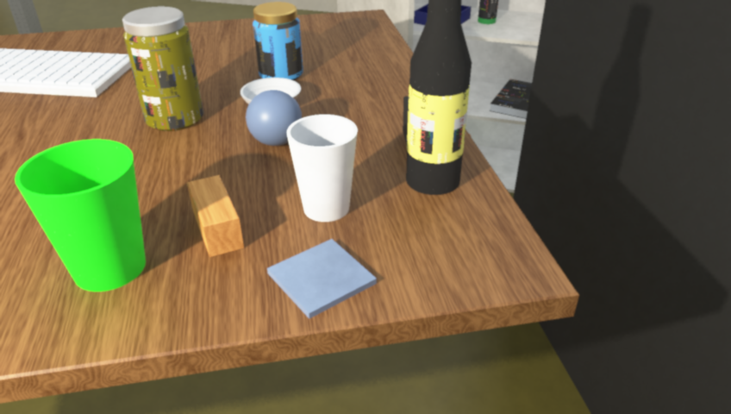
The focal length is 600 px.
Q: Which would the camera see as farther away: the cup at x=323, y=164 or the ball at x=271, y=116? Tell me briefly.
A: The ball is farther.
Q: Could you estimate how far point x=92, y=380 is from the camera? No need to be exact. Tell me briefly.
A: Roughly 47 centimeters.
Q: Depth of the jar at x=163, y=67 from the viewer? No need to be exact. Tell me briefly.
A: 71 centimeters, roughly.
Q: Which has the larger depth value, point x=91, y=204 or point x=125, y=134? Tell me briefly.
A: Probably point x=125, y=134.
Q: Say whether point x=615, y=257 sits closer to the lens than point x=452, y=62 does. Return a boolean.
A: False
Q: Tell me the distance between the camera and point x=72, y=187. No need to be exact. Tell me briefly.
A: Maybe 53 centimeters.
